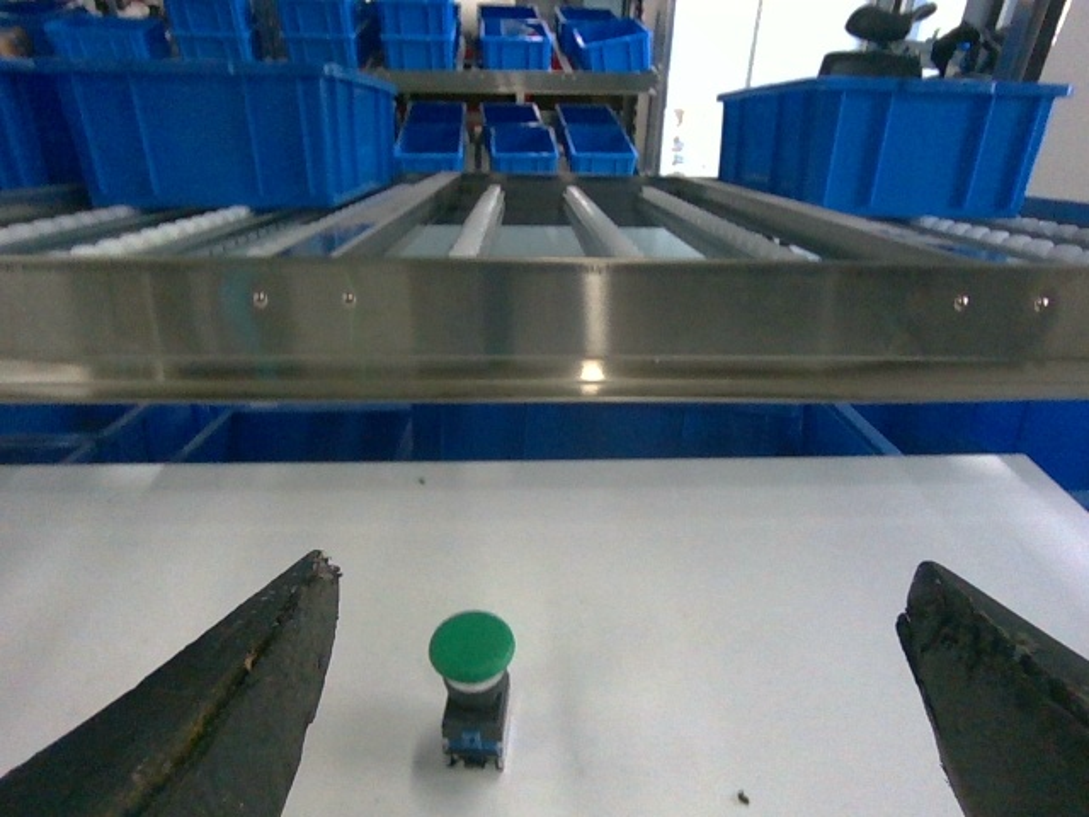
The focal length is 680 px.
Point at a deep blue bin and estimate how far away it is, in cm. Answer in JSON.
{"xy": [868, 145], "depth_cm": 87.8}
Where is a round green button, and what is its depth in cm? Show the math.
Pixel: (470, 651)
Opposite edges: (429, 647), (514, 647)
Apparent span = 514 - 429 = 85 px
Physical span: about 3.7 cm
Depth = focal length * physical span / apparent span = 680 * 3.7 / 85 = 29.6 cm
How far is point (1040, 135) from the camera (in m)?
0.864
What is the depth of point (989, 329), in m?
0.448
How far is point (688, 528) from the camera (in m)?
0.486
